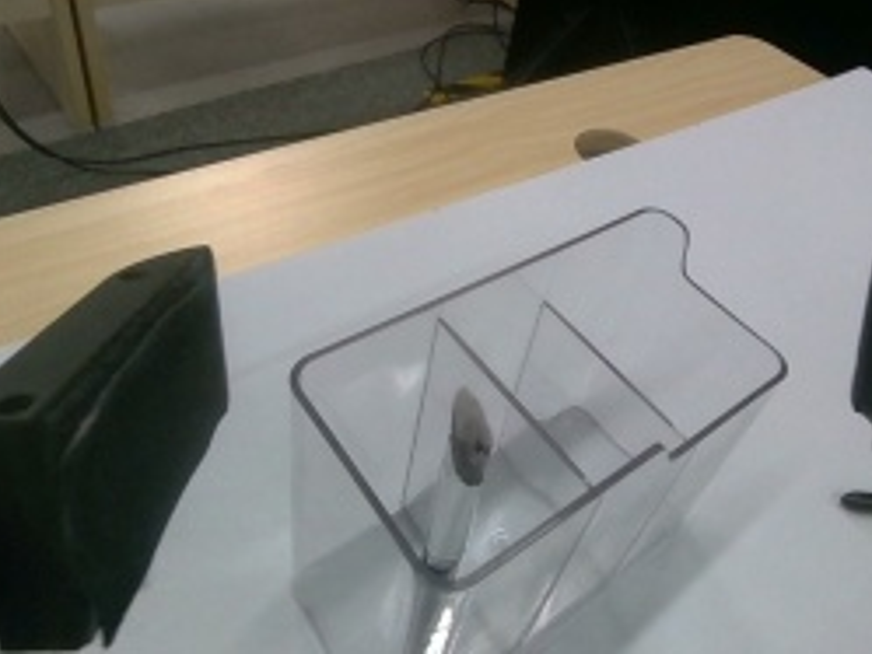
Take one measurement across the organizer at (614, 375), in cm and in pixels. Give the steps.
True size ≈ 14.3 cm
Edge pixels: (296, 554), (771, 346)
Size in pixels = √((771 − 296)² + (554 − 346)²) = 519 px
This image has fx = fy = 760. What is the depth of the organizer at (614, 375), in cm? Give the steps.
Distance = focal length × true size ÷ size in pixels = 760 × 14.3 ÷ 519 = 20.9 cm
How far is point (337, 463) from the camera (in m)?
0.154
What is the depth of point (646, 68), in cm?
56.9
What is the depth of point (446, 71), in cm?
187.9
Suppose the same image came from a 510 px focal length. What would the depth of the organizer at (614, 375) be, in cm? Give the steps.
Distance = focal length × true size ÷ size in pixels = 510 × 14.3 ÷ 519 = 14.1 cm
